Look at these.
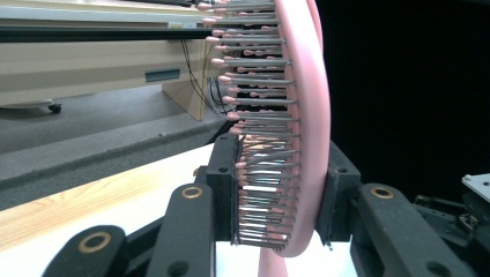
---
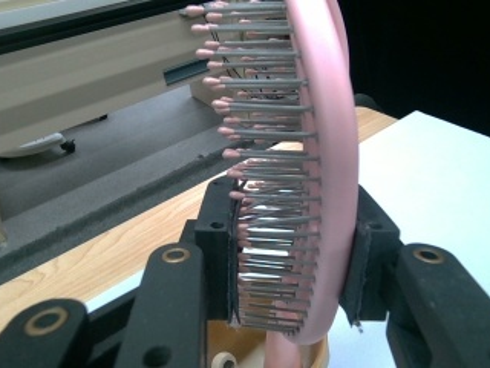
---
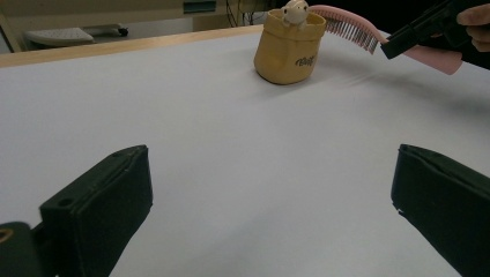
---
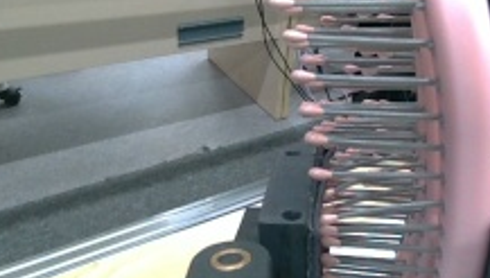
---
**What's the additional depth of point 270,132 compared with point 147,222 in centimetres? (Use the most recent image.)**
36.4

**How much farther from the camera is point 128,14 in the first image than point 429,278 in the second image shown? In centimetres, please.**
110.1

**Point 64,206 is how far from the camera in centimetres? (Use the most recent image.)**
146.3

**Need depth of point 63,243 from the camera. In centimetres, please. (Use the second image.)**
122.4

